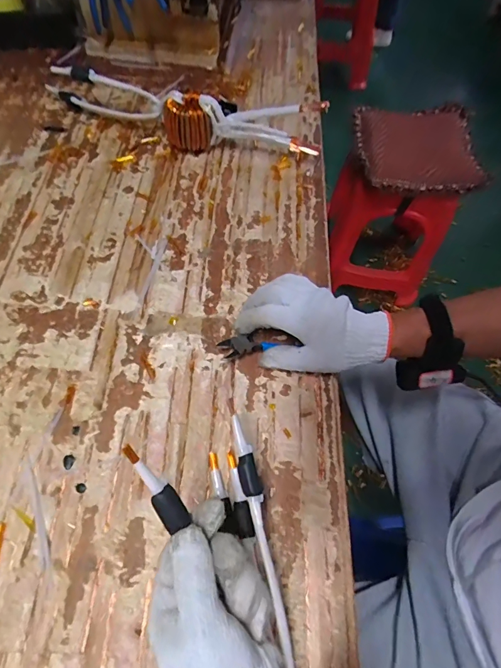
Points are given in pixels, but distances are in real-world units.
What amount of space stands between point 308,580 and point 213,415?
179 millimetres

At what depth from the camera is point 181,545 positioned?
0.257m

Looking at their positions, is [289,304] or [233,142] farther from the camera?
[233,142]

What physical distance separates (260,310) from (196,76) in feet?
1.816

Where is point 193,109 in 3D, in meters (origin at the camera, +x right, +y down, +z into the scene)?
(-0.083, -0.323, 0.548)

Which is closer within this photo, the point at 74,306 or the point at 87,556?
the point at 87,556

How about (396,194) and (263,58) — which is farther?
(396,194)

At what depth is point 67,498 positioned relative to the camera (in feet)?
1.218

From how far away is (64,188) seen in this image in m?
0.562

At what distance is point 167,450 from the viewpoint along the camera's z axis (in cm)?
39.6

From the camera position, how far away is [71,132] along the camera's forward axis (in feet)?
2.046

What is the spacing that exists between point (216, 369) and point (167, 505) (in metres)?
0.190

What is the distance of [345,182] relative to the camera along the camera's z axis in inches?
42.05

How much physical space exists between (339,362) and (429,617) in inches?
10.56

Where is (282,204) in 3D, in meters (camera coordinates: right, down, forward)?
(0.047, -0.194, 0.568)

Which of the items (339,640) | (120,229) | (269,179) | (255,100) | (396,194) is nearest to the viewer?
(339,640)

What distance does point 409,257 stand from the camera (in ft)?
5.135

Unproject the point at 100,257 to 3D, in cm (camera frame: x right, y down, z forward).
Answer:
(-20.1, -10.2, 50.8)

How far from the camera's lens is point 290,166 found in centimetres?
61.5

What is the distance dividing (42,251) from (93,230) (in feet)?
0.233

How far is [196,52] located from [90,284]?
1.767 feet

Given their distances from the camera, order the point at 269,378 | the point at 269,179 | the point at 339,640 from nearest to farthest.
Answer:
the point at 339,640 < the point at 269,378 < the point at 269,179

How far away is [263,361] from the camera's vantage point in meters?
0.424
